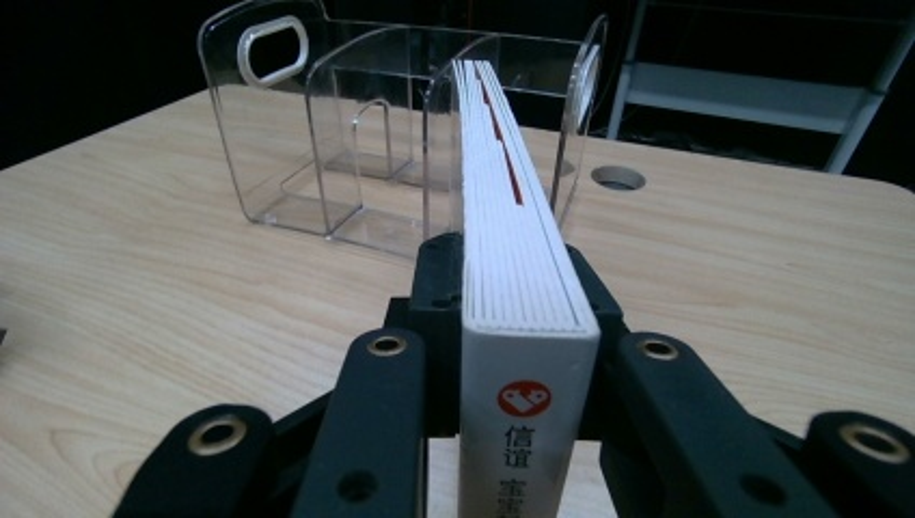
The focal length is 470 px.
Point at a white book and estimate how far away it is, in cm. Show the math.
Pixel: (516, 260)
Opposite edges: (463, 289), (582, 288)
Size in pixels = √((582 - 463)² + (289 - 288)²) = 119 px
Actual size ≈ 1.9 cm
Distance = focal length · actual size / size in pixels = 470 · 1.9 / 119 = 7.5 cm
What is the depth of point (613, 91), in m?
1.717
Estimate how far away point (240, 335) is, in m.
0.278
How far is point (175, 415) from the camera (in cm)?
23.5
